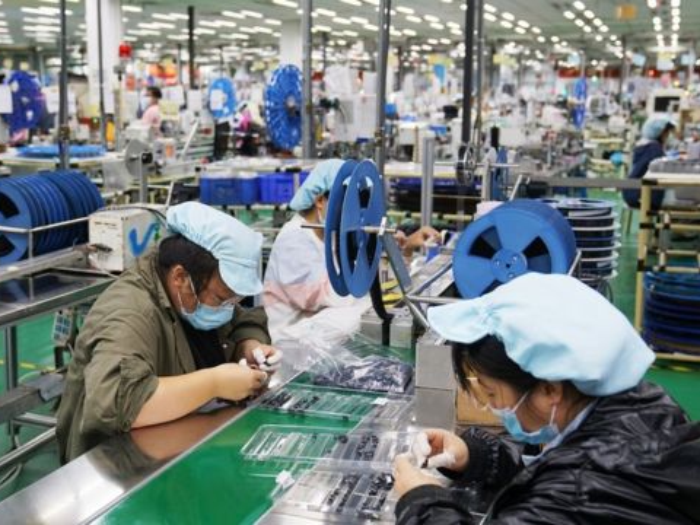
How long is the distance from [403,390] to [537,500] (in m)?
1.01

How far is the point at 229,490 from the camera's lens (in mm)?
1690

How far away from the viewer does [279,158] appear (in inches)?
308

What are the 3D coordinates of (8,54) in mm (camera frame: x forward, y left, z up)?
(28714, 11952, 7264)

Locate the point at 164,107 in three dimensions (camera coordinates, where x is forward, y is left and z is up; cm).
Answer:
(1079, 243, 203)

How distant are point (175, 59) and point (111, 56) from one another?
13.5 m

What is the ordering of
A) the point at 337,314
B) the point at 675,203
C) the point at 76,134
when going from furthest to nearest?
the point at 76,134
the point at 675,203
the point at 337,314

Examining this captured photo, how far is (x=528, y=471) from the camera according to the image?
1351 mm

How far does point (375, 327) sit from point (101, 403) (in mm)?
1170

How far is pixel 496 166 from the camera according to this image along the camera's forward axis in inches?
151

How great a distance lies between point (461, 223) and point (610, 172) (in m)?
9.45

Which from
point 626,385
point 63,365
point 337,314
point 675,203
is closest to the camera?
point 626,385

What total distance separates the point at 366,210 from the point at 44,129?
11444mm

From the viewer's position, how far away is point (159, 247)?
219 cm

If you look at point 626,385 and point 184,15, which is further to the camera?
point 184,15

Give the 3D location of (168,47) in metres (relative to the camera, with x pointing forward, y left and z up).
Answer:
(26.97, 5.93, 7.03)

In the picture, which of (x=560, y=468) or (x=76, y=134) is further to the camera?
(x=76, y=134)

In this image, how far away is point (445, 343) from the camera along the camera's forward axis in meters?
2.02

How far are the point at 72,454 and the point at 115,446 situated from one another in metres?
0.22

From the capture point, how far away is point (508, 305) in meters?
1.31

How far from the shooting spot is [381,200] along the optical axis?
2407mm

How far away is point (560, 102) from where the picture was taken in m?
15.2

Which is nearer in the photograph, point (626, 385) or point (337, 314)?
point (626, 385)
